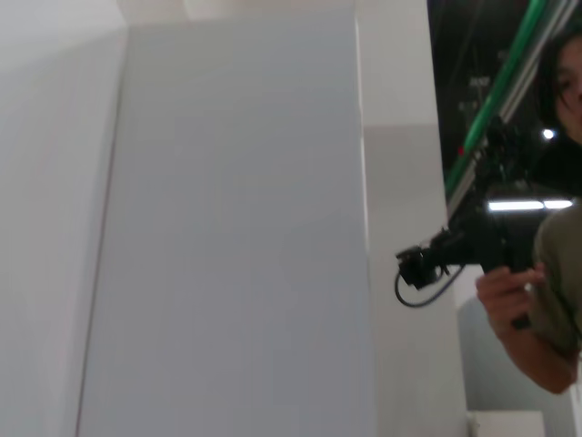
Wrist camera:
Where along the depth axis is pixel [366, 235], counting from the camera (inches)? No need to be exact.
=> 29 in
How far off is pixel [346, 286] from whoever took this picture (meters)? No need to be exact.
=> 0.73 m
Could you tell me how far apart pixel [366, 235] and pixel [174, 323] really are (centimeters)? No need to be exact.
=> 28 cm
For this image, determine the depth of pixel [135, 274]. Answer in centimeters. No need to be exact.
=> 76 cm
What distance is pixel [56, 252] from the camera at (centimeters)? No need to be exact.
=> 67 cm
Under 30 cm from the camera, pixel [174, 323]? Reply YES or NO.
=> NO
